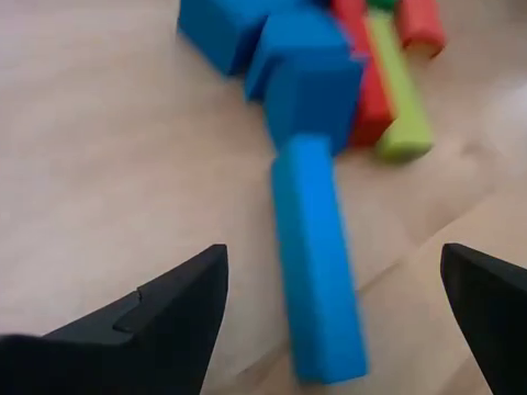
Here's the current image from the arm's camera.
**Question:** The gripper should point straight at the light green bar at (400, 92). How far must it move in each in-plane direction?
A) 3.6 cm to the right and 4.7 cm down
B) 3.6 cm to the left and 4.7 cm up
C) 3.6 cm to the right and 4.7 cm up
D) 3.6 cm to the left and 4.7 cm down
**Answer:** C

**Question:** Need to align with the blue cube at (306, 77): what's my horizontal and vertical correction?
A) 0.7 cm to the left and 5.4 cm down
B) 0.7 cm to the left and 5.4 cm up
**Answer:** B

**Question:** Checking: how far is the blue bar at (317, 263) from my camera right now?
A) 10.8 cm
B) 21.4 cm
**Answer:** A

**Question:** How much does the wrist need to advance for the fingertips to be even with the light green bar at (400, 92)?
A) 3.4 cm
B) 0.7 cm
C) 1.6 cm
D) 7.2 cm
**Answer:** D

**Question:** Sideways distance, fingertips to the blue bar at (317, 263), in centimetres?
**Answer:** 0.4 cm to the left

